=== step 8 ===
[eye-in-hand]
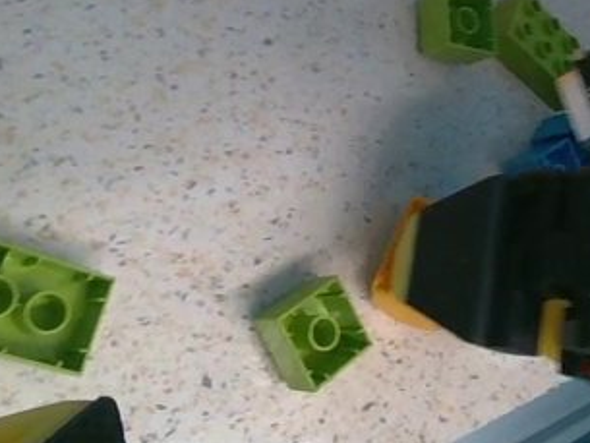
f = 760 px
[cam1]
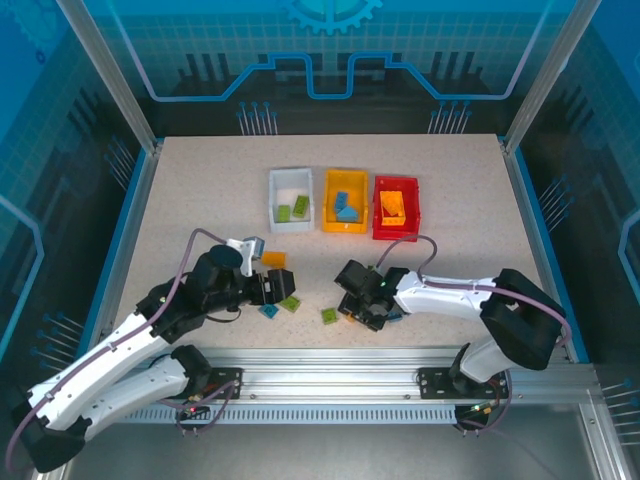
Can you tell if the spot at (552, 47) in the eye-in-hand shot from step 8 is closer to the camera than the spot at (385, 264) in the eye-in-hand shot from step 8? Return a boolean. false
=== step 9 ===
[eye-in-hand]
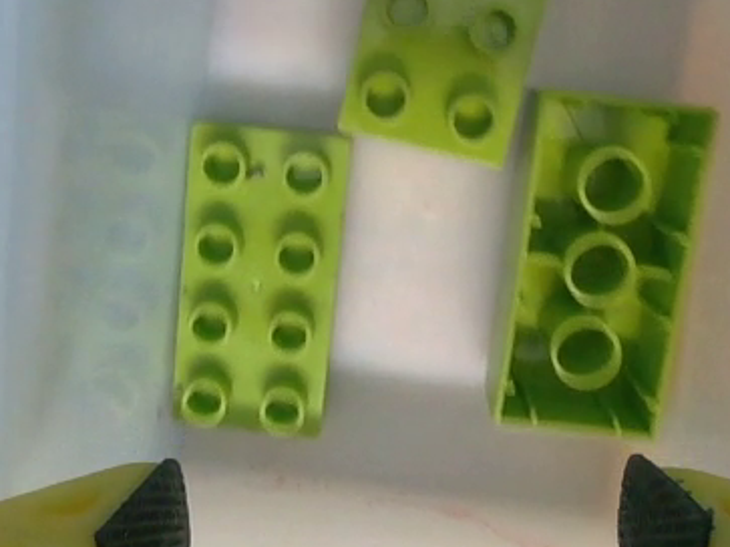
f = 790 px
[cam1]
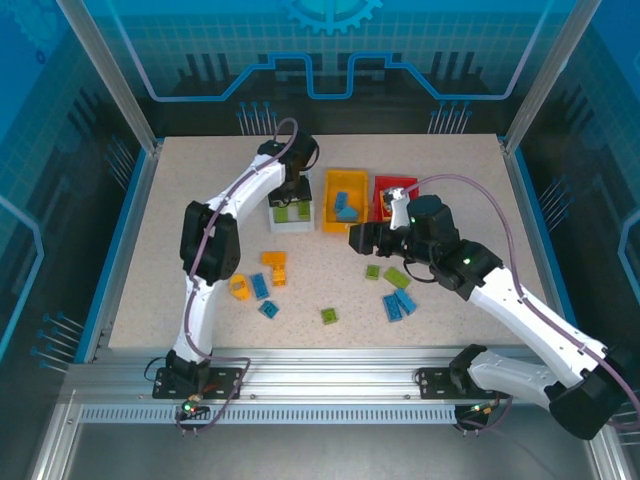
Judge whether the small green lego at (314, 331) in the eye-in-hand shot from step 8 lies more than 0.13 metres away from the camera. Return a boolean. true
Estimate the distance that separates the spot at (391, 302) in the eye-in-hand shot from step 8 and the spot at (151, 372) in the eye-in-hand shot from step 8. Somewhere around 0.100 metres.
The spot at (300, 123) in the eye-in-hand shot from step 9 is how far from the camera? It's about 0.161 metres away.
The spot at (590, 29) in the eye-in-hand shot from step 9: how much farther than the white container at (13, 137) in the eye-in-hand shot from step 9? 0.063 metres behind.
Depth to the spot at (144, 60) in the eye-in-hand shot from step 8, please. Roughly 0.287 metres.
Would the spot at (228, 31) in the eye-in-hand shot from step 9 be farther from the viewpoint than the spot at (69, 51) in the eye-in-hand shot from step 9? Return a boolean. true
